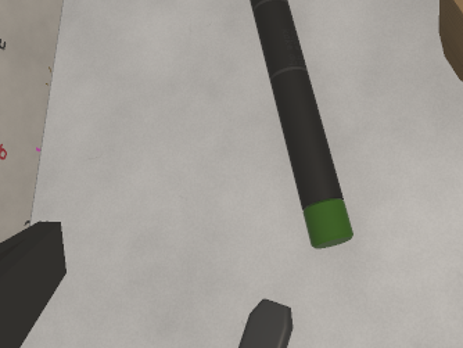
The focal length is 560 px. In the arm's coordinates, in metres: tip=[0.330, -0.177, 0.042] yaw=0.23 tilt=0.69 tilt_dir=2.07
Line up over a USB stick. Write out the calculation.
USB stick: pixel (262, 345)
Going straight down, the gripper lands at: (375, 282)
Error right in the picture ~ -0.036 m
Error up in the picture ~ -0.022 m
Picture right, in the arm's axes = (cos(yaw), sin(yaw)) = (cos(0.23), sin(0.23)) = (0.974, 0.228)
Picture up, in the arm's axes = (-sin(yaw), cos(yaw)) = (-0.228, 0.974)
Move = error right * picture right + error up * picture up = -0.036 * (0.974, 0.228) + (-0.022) * (-0.228, 0.974) = (-0.030, -0.030) m
Goal = tip + move = (0.330, -0.177) + (-0.030, -0.030) = (0.300, -0.207) m
Length of the move = sqrt((-0.030)**2 + (-0.030)**2) = 0.042 m
Lined up already (within 0.02 m)? 0.042 >= 0.02, so no
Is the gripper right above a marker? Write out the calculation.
Marker: pixel (295, 104)
Going straight down, the gripper lands at: (375, 282)
Error right in the picture ~ -0.028 m
Error up in the picture ~ 0.060 m
Picture right, in the arm's axes = (cos(yaw), sin(yaw)) = (cos(0.23), sin(0.23)) = (0.974, 0.228)
Picture up, in the arm's axes = (-sin(yaw), cos(yaw)) = (-0.228, 0.974)
Move = error right * picture right + error up * picture up = -0.028 * (0.974, 0.228) + 0.060 * (-0.228, 0.974) = (-0.041, 0.052) m
Goal = tip + move = (0.330, -0.177) + (-0.041, 0.052) = (0.289, -0.125) m
Length of the move = sqrt((-0.041)**2 + 0.052**2) = 0.066 m
Lined up (within 0.02 m)? 0.066 >= 0.02, so no
